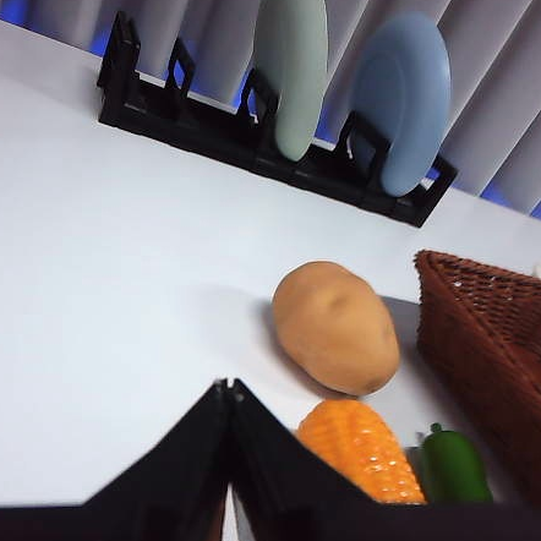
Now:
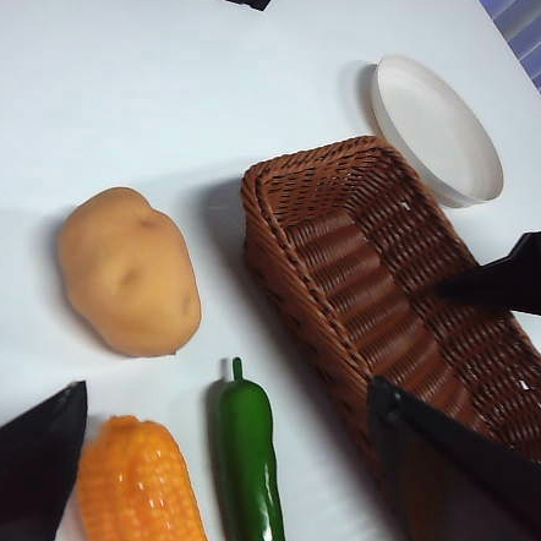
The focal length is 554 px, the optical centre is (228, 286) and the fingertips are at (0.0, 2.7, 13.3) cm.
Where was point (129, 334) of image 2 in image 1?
[336, 351]
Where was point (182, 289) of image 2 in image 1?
[381, 323]
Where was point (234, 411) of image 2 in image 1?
[439, 450]
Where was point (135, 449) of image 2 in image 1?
[352, 408]
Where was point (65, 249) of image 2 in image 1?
[279, 298]
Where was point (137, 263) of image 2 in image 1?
[344, 293]
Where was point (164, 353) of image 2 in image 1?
[365, 381]
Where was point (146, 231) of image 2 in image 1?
[348, 279]
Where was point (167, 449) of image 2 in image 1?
[381, 422]
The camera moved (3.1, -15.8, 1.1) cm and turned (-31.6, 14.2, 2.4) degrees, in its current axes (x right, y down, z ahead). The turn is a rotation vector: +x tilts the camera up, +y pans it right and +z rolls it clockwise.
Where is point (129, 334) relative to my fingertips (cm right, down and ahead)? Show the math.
Match in image 1: (336, 351)
Lens distortion: small
Without the rotation = (336, 351) rotated by (31.6, -14.2, -2.4) degrees = (193, 27)
Disparity in y = 27 − 334 = -307 px
Pixels from centre = 27 − 286 = -259 px
Depth = (focal length × move down − pixels from centre × move ahead) ÷ disparity = (554 × (-15.8) − (-259) × 1.1) ÷ (-307) = (-8753.2 − (-284.9)) ÷ (-307) = -8468.3 ÷ (-307) = 27.6 cm
Right of the camera = (x − centre x) × depth ÷ focal length = (129 − 228) × 27.6 ÷ 554 = -4.9 cm
Down from the camera = (y − centre y) × depth ÷ focal length = (334 − 286) × 27.6 ÷ 554 = 2.4 cm
Offset = (right, down, depth) − fingertips = (-4.9, 2.4, 27.6) − (0.0, 2.7, 13.3) = (-4.9, -0.3, 14.3) cm
Is that point where the fingertips would close? no
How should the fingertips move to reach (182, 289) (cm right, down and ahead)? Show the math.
Match in image 1: (381, 323)
Lens distortion: small
Without the rotation = (381, 323) rotated by (31.6, -14.2, -2.4) degrees = (241, -7)
Disparity in y = -7 − 289 = -296 px
Pixels from centre = -7 − 286 = -293 px
Depth = (focal length × move down − pixels from centre × move ahead) ÷ disparity = (554 × (-15.8) − (-293) × 1.1) ÷ (-296) = (-8753.2 − (-322.3)) ÷ (-296) = -8430.9 ÷ (-296) = 28.5 cm
Right of the camera = (x − centre x) × depth ÷ focal length = (182 − 228) × 28.5 ÷ 554 = -2.4 cm
Down from the camera = (y − centre y) × depth ÷ focal length = (289 − 286) × 28.5 ÷ 554 = 0.2 cm
Offset = (right, down, depth) − fingertips = (-2.4, 0.2, 28.5) − (0.0, 2.7, 13.3) = (-2.4, -2.5, 15.2) cm
Is that point where the fingertips would close? no
